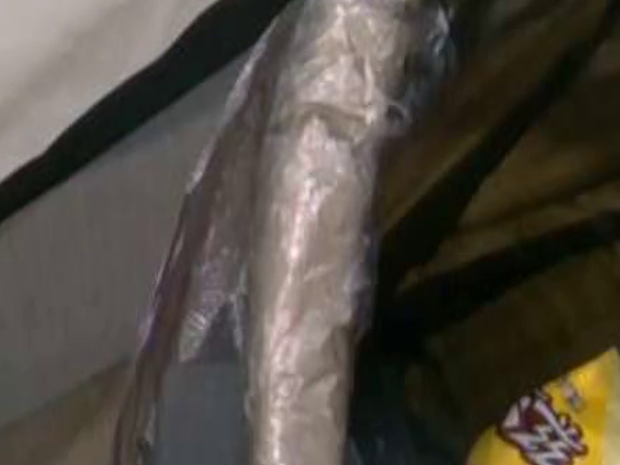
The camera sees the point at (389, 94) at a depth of 132mm.
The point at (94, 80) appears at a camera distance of 375mm.
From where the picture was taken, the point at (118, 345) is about 613mm away.
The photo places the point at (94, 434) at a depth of 574mm.
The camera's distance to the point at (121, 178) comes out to 532mm.
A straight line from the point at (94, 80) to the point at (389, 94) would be 281mm long.
